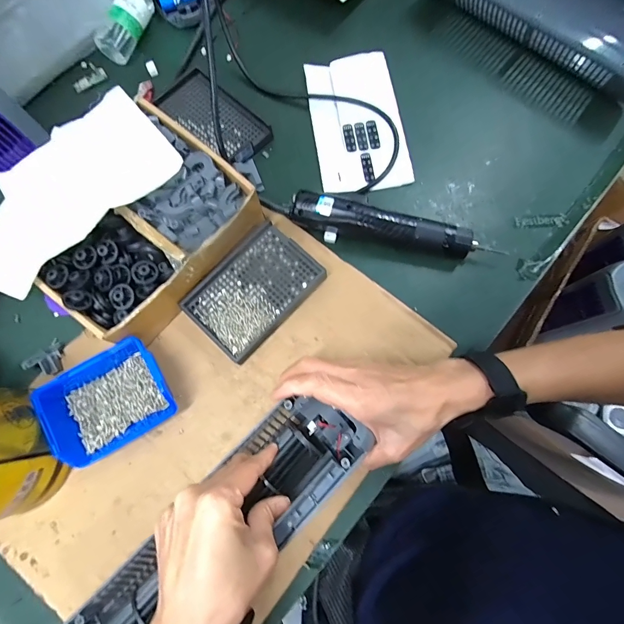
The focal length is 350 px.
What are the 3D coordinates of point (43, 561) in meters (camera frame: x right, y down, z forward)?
(-0.251, 0.233, 0.330)

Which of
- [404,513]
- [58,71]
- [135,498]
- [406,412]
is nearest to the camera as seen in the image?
[406,412]

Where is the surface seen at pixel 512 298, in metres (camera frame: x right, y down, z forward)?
(0.222, -0.015, 0.391)

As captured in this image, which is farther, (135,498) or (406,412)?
(135,498)

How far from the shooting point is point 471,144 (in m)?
0.438

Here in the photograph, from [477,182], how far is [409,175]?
83 mm

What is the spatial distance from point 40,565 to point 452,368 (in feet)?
1.379

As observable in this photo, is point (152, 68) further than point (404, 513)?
Yes

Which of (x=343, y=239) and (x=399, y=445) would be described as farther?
(x=343, y=239)

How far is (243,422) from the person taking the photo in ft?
1.182

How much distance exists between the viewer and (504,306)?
39.0 centimetres

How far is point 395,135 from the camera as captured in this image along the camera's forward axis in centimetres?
42.7

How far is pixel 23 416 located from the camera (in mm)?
311

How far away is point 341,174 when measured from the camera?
42.9cm

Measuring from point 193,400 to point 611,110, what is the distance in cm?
61.6

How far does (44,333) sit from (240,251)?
9.25 inches

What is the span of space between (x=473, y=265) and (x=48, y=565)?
520 millimetres

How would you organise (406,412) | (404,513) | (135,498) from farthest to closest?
(404,513) > (135,498) > (406,412)

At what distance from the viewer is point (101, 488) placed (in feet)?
1.139

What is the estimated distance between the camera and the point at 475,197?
1.372 ft

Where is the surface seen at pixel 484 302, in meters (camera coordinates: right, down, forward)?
(0.192, -0.011, 0.393)

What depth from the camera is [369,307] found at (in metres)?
0.387

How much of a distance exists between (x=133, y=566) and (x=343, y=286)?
32.0 cm
